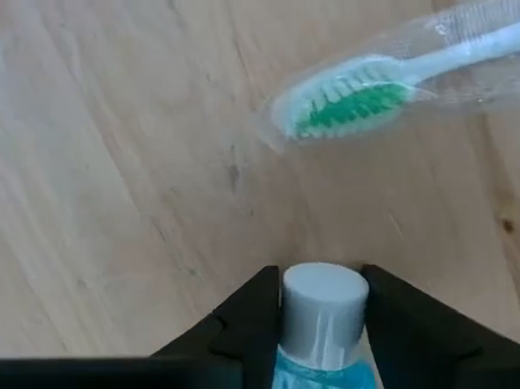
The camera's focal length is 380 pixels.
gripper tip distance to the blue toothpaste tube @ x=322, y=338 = 2.3 cm
